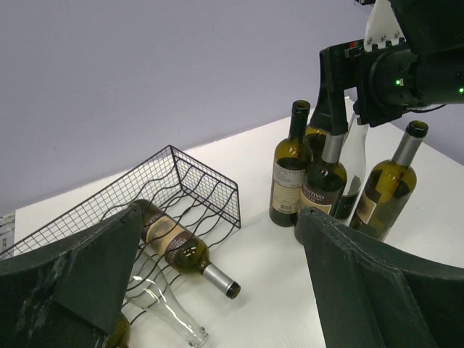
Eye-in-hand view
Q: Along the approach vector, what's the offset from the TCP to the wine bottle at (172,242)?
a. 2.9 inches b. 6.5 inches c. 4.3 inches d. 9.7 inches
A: b
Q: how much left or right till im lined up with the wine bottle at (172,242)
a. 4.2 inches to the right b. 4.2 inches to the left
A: b
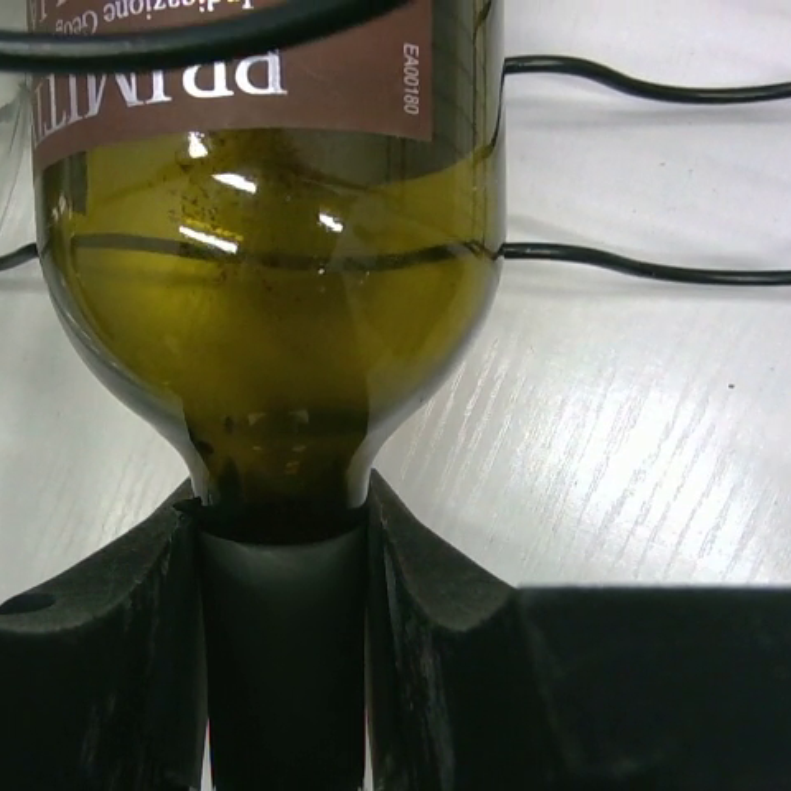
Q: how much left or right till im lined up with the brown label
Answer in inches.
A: 0.4 inches to the right
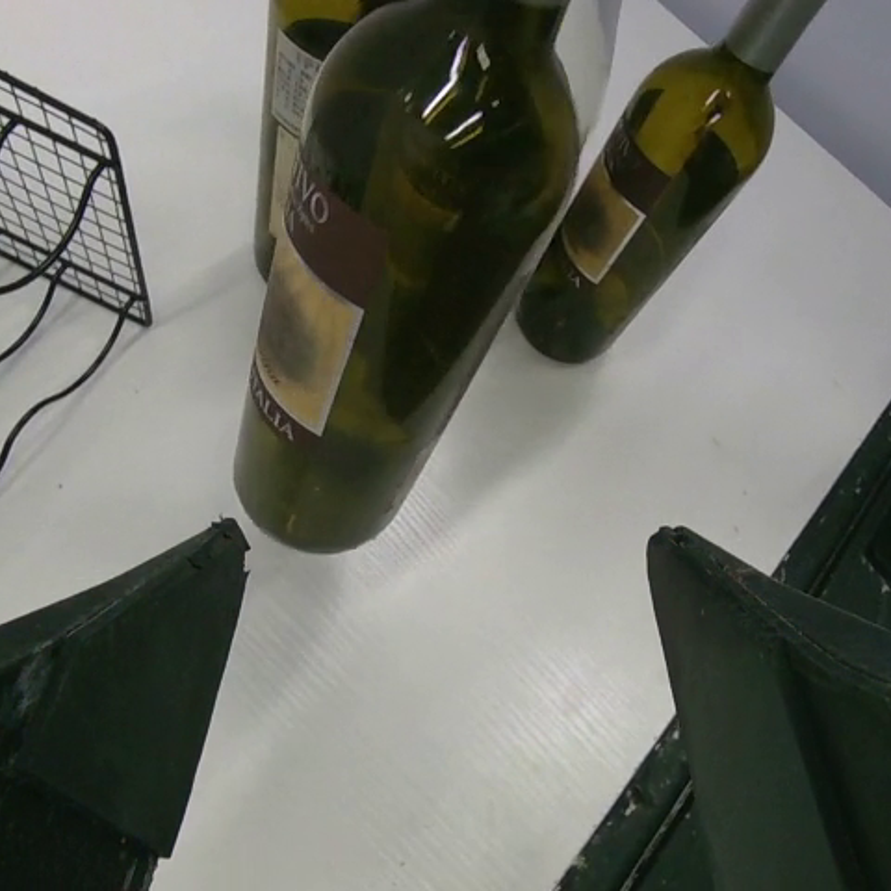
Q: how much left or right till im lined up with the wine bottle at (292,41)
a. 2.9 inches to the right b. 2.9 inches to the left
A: b
